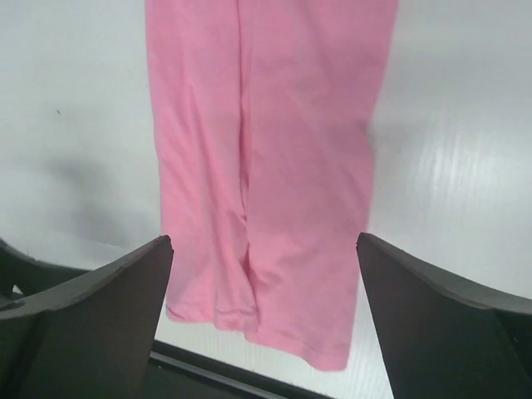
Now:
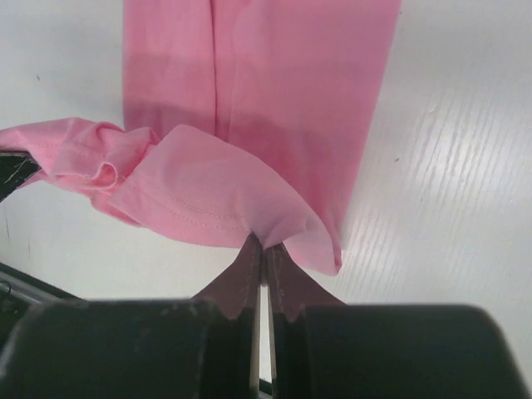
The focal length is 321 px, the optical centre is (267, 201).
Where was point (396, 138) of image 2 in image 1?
[400, 131]
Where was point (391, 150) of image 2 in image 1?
[396, 143]
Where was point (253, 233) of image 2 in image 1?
moved
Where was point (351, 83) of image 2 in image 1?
[353, 85]
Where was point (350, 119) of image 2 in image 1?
[355, 117]
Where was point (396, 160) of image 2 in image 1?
[402, 150]
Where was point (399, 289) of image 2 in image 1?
hidden
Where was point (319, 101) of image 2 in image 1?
[325, 104]
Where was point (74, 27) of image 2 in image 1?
[90, 58]
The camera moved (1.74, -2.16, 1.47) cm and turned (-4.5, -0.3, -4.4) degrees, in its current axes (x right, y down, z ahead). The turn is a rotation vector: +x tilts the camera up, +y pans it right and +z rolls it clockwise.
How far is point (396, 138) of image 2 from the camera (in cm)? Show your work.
Match in image 1: (400, 131)
Lens distortion: small
Without the rotation = (400, 131) rotated by (4.5, 0.3, 4.4) degrees = (411, 115)
Shift in y = 115 - 138 = -23 px
Pixels from centre = 115 - 201 = -86 px
Depth = (focal length · move down - pixels from centre · move ahead) / shift = (321 · (-2.16) - (-86) · 1.47) / (-23) = (-693.36 - (-126.42)) / (-23) = -566.94 / (-23) = 24.6 cm
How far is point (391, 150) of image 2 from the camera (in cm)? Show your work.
Match in image 1: (396, 143)
Lens distortion: small
Without the rotation = (396, 143) rotated by (4.5, 0.3, 4.4) degrees = (405, 127)
Shift in y = 127 - 150 = -23 px
Pixels from centre = 127 - 201 = -74 px
Depth = (focal length · move down - pixels from centre · move ahead) / shift = (321 · (-2.16) - (-74) · 1.47) / (-23) = (-693.36 - (-108.78)) / (-23) = -584.58 / (-23) = 25.4 cm
